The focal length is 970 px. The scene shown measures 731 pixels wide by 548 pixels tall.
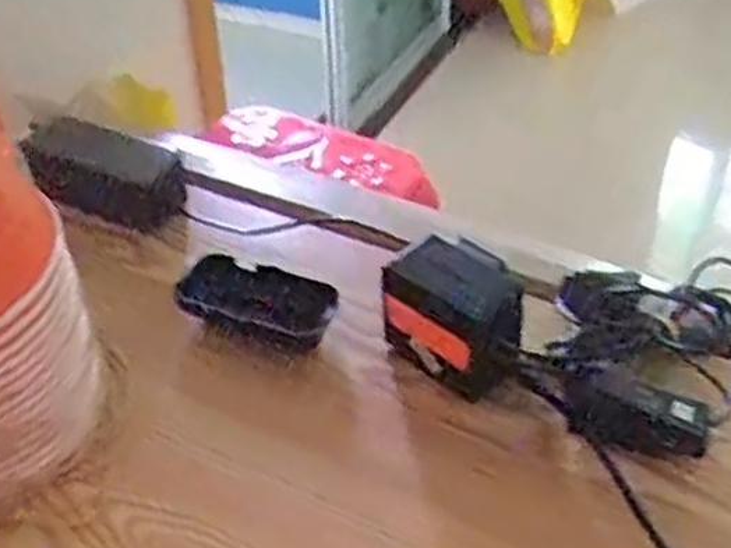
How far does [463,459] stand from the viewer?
56.6 cm

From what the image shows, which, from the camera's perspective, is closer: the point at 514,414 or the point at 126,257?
the point at 514,414

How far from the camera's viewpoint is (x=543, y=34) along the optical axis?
97.64 inches

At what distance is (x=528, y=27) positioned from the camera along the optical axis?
8.488 ft

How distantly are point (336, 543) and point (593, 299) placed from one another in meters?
0.211

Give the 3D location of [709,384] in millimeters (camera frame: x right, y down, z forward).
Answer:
(197, 63, 580)

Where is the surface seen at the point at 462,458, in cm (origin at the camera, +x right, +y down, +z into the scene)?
(5.5, 10.6, 56.7)

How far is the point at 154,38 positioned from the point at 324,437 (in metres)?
1.071

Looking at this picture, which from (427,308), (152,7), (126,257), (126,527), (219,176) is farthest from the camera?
(152,7)

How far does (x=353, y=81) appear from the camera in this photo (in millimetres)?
2540

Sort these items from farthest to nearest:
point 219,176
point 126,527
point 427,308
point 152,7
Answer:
point 152,7 → point 219,176 → point 427,308 → point 126,527

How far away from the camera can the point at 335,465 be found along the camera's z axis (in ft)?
1.876

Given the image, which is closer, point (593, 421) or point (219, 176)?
point (593, 421)

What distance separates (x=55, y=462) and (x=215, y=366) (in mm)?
127

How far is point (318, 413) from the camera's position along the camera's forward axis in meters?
0.600

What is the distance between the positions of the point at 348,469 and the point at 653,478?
0.550 feet

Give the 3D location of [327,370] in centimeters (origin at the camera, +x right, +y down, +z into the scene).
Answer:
(-2.5, 6.2, 62.1)

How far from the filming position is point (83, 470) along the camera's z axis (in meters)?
0.552

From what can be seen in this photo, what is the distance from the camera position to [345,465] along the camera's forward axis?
57.2 cm

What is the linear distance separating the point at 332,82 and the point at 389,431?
200.7 centimetres

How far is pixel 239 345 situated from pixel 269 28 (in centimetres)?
209.0

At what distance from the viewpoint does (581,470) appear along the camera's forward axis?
0.555m

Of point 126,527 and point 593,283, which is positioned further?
point 593,283
